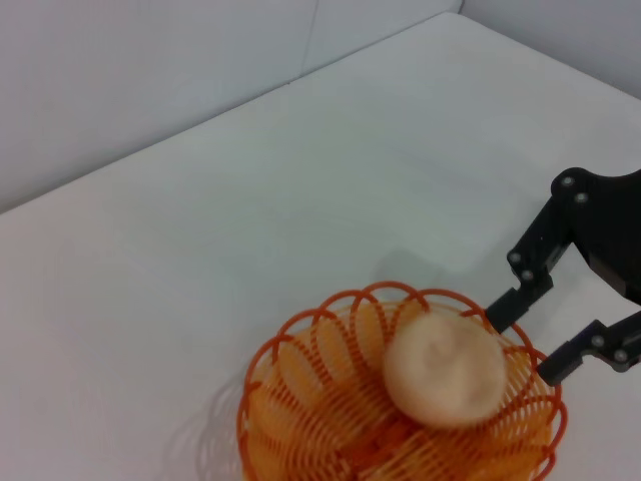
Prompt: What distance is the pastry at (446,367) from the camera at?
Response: ~30.7 centimeters

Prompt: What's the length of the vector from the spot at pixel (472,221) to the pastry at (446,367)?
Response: ~20.7 centimeters

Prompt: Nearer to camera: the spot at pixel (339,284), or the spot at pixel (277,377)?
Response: The spot at pixel (277,377)

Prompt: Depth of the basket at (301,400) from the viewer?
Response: ~32.3 centimeters

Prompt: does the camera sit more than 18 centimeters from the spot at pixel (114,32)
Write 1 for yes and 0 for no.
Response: 1

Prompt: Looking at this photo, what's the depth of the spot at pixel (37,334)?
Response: ~32.6 centimeters

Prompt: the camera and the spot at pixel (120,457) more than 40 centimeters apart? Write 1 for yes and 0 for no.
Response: 0

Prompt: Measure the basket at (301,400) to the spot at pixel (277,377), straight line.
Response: ~1.7 centimeters

